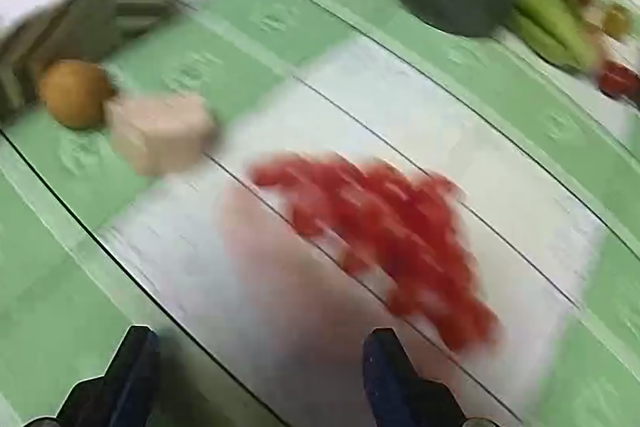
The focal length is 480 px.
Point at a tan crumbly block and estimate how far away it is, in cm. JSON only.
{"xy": [163, 132], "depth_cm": 14.0}
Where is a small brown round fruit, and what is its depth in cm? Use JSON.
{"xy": [76, 90], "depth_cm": 14.1}
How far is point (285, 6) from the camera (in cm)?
20.0
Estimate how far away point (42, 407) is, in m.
0.113
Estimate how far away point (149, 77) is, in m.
0.172
